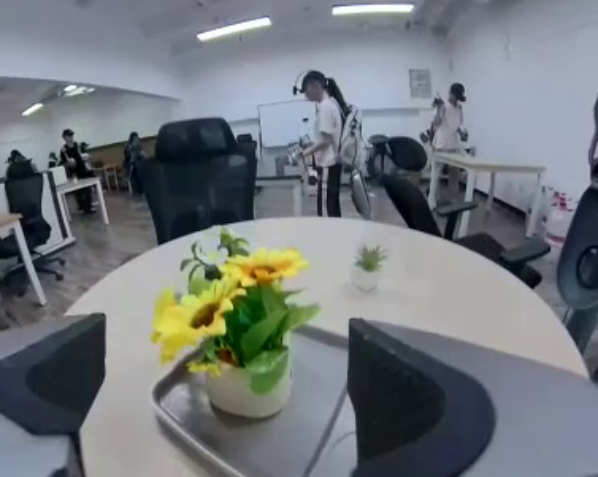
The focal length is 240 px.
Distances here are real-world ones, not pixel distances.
How much is the distance from the spot at pixel column 230, row 68 to the spot at pixel column 267, row 156? Round it.
roughly 7 ft
between the spot at pixel column 75, row 281 and the spot at pixel column 2, row 227 which is further from camera
The spot at pixel column 75, row 281 is the more distant one.
Please tell me the depth of the spot at pixel column 230, row 68 as seen from the camera. Round it.
The spot at pixel column 230, row 68 sits about 14 ft away.
In this picture, how far from the camera is the spot at pixel column 267, row 156? Round it.
It's roughly 17 ft from the lens.
Along the viewing direction, how far away is the spot at pixel column 327, row 99? Round it.
Looks like 6 ft.
